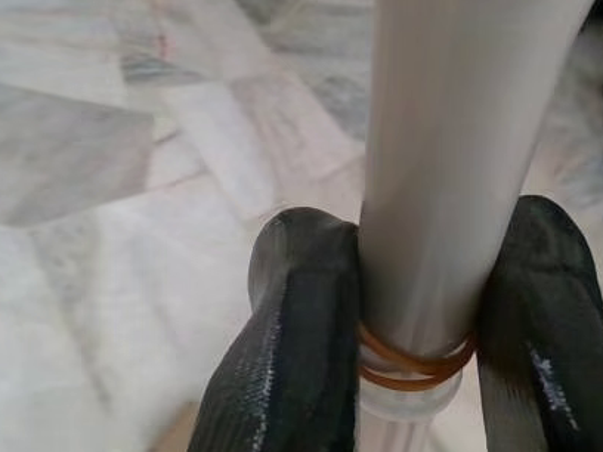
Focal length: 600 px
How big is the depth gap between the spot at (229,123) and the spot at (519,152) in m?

1.136 m

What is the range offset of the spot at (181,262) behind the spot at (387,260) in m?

0.906 m

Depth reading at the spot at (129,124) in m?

1.145 m

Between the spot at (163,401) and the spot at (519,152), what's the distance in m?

0.849 m

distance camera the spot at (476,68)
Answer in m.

0.059 m

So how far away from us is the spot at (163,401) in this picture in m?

0.852 m

